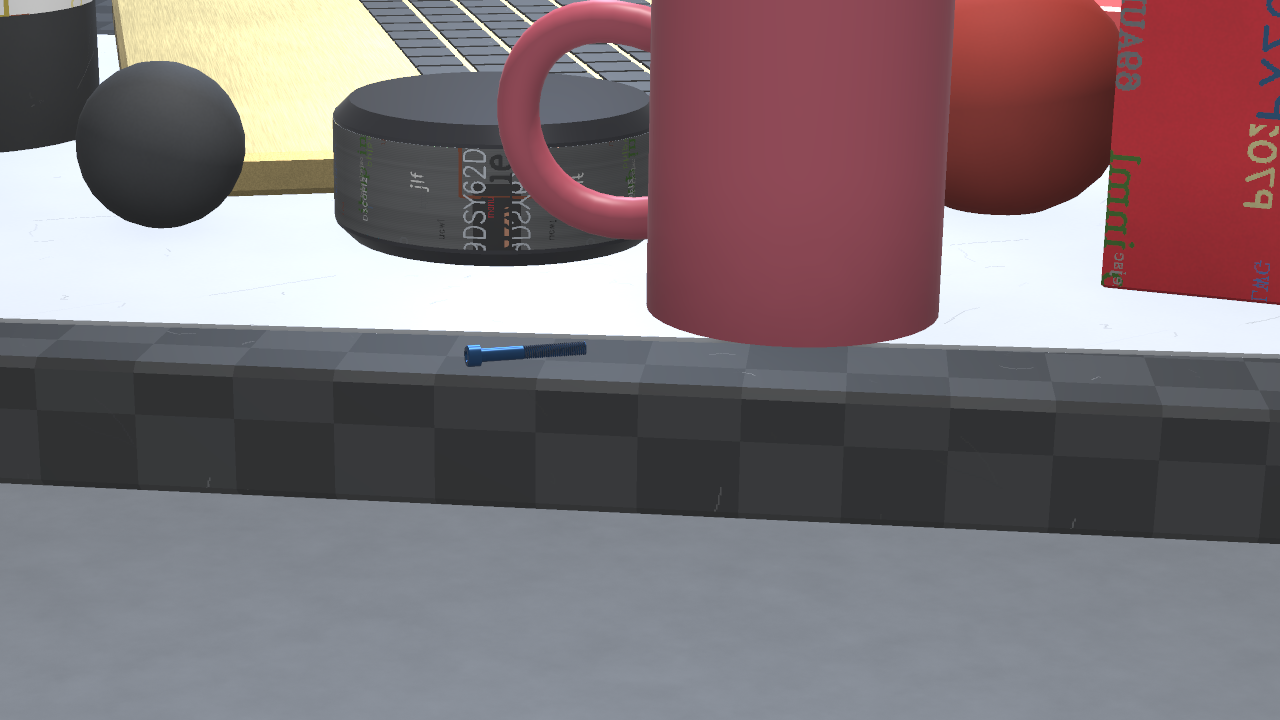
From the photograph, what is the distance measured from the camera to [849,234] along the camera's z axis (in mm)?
513

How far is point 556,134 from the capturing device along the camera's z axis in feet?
1.886

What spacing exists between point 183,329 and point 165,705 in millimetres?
1503

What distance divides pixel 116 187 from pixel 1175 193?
260 millimetres

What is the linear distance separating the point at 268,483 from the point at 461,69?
29.9 centimetres

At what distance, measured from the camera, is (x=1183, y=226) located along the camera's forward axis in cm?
56.1

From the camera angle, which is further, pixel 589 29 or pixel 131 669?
pixel 131 669

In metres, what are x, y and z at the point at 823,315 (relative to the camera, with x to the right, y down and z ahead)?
(0.040, -0.010, 0.517)

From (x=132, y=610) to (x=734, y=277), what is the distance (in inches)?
68.34

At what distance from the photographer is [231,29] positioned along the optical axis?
2.825 ft

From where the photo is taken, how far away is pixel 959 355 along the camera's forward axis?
51.9 centimetres

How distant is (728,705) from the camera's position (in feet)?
6.531

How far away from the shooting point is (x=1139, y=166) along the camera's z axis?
561 mm

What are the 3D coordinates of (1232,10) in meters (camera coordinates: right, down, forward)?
(0.135, -0.080, 0.545)

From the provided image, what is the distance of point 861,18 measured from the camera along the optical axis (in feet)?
1.640

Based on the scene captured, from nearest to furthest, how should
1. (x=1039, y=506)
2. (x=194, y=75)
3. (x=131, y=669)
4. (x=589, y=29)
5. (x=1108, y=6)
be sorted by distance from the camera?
1. (x=1039, y=506)
2. (x=589, y=29)
3. (x=194, y=75)
4. (x=1108, y=6)
5. (x=131, y=669)

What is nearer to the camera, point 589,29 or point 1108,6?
point 589,29

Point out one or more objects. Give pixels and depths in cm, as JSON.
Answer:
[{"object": "ball", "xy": [160, 144], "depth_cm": 59.1}, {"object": "mug", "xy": [766, 160], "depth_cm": 50.8}]
